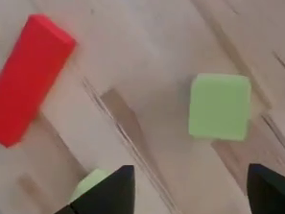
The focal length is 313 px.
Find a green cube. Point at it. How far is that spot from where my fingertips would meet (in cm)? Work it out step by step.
Where the fingertips would meet: pixel (195, 177), depth ≈ 10.9 cm
Green cube: pixel (220, 107), depth ≈ 15.6 cm
Forward = object depth - fingertip depth = 15.6 - 10.9 = 4.7 cm
Right of the fingertips ≈ 1.7 cm
Down from the fingertips ≈ -2.7 cm
Distance = √(forward² + right² + down²) = √(4.7² + 1.7² + (-2.7)²) = 5.7 cm
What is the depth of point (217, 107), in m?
0.156
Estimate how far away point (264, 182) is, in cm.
8.9
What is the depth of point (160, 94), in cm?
19.4
